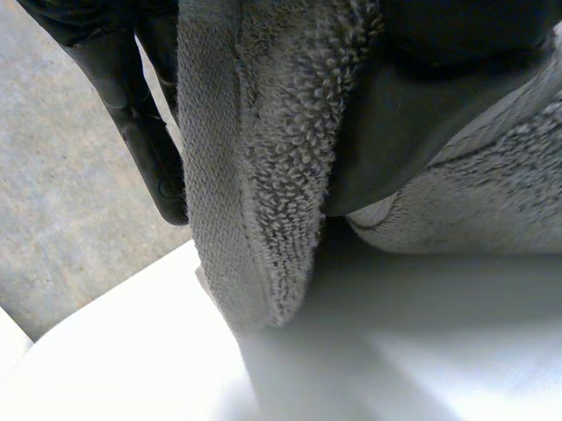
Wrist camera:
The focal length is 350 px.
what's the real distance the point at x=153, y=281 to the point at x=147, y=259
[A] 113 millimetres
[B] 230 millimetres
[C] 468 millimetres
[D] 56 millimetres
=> [A] 113 millimetres
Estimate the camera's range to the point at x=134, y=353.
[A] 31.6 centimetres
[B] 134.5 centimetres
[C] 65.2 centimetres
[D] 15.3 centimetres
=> [A] 31.6 centimetres
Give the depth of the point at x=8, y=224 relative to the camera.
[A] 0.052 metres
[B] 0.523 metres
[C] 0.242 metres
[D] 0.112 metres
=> [B] 0.523 metres
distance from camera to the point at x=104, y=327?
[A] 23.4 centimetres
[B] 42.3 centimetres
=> [B] 42.3 centimetres
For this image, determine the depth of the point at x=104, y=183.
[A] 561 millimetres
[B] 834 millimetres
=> [A] 561 millimetres
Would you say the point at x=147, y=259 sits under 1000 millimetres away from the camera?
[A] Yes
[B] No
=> [A] Yes
